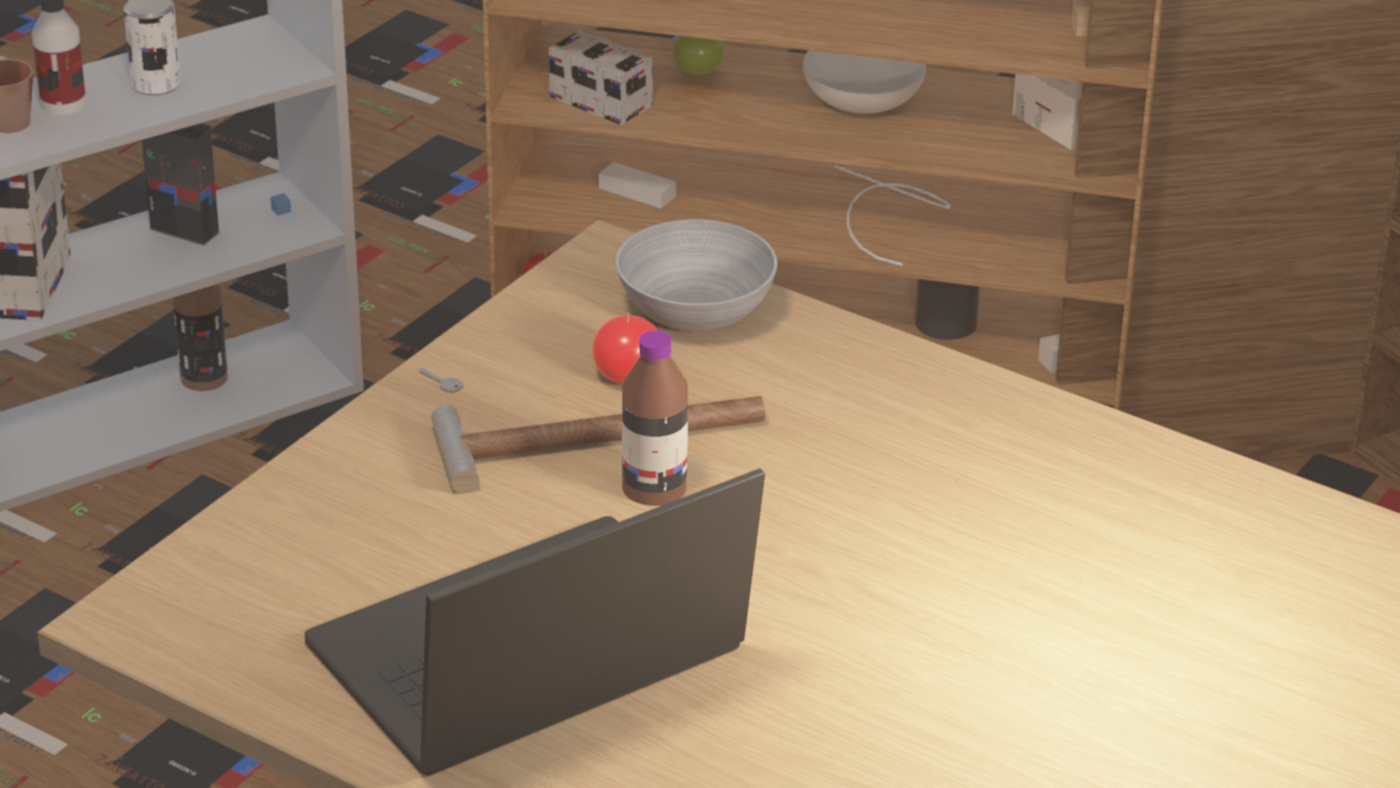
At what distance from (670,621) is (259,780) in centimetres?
135.9

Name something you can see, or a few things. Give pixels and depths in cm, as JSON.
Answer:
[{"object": "bottle", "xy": [654, 424], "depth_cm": 294.2}, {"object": "bowl", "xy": [696, 273], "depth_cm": 330.5}]

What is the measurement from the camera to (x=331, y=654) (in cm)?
278.9

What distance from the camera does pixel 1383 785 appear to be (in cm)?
268.4

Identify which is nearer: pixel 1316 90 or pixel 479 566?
pixel 479 566

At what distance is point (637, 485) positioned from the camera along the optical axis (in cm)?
298.6

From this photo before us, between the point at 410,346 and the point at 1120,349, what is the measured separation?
1.088 m

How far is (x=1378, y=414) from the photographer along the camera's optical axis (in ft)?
14.927

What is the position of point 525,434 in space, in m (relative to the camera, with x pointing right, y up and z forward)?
(-0.165, -0.038, 3.046)

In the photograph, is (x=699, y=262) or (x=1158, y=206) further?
(x=1158, y=206)

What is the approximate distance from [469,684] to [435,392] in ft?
1.866

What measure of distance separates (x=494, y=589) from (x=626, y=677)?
0.715 ft

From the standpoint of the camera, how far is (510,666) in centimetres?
264.9

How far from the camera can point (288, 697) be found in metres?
2.759

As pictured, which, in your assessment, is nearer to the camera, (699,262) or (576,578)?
(576,578)

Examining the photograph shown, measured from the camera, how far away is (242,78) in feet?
14.272

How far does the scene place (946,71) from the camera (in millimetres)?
4453

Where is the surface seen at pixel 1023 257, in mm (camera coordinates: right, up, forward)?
(439, 185, 4363)
